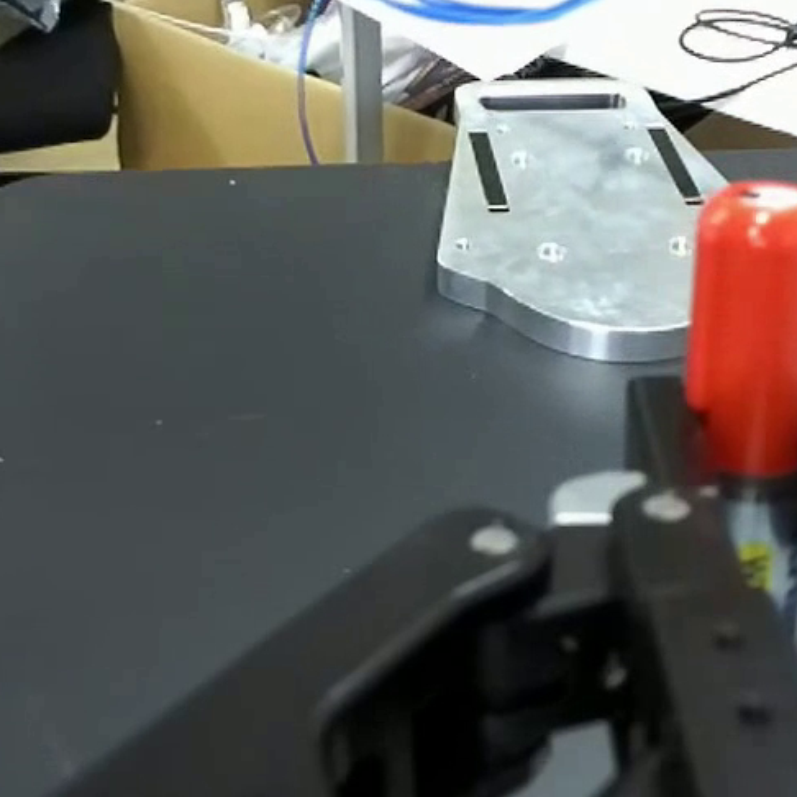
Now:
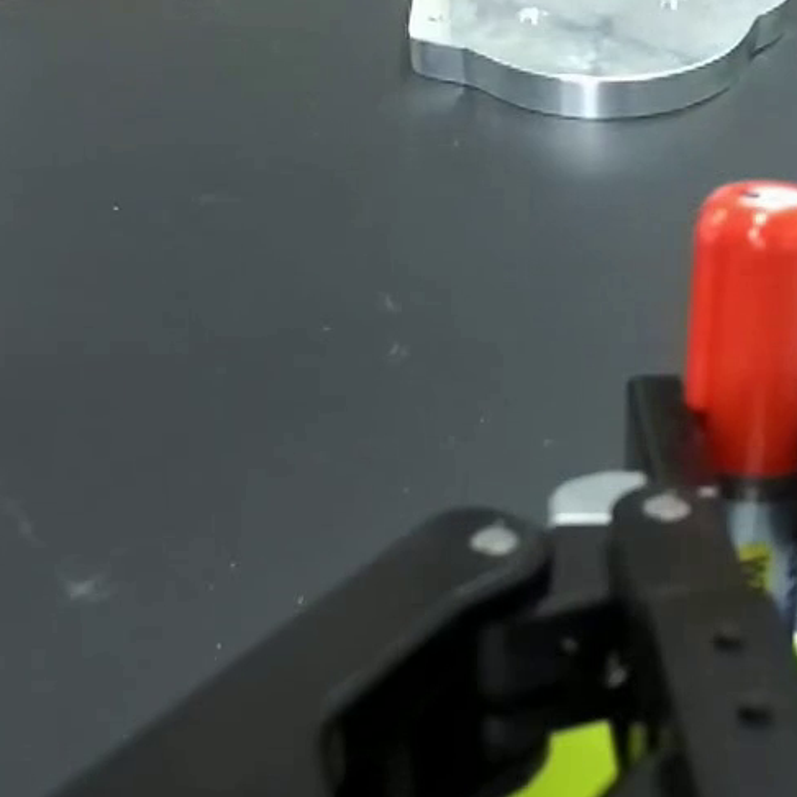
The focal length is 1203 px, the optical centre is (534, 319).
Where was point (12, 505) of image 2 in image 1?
[54, 739]
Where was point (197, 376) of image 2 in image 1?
[227, 612]
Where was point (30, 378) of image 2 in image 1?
[75, 601]
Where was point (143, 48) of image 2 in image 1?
[190, 243]
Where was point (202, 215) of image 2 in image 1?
[238, 436]
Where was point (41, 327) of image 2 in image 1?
[87, 546]
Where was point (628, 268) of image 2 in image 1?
hidden
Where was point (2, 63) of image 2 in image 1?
[59, 248]
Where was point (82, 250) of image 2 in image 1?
[127, 464]
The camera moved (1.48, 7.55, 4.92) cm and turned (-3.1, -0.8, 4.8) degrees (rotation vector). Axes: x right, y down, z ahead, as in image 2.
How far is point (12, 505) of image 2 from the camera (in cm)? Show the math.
Same point in image 1: (54, 739)
Lens distortion: small
Without the rotation = (54, 739) rotated by (3.1, 0.8, -4.8) degrees = (115, 702)
Disparity in y = 702 - 505 = 197 px
Pixels from centre = 702 - 319 = 383 px
Depth = (focal length * move down - pixels from centre * move ahead) / disparity = (1203 * 7.55 - 383 * 4.92) / 197 = (9082.65 - 1884.36) / 197 = 7198.29 / 197 = 36.5 cm
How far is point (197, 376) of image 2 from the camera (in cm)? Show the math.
Same point in image 1: (227, 612)
Lens distortion: small
Without the rotation = (227, 612) rotated by (3.1, 0.8, -4.8) degrees = (271, 567)
Disparity in y = 567 - 376 = 191 px
Pixels from centre = 567 - 319 = 248 px
Depth = (focal length * move down - pixels from centre * move ahead) / disparity = (1203 * 7.55 - 248 * 4.92) / 191 = (9082.65 - 1220.16) / 191 = 7862.49 / 191 = 41.2 cm
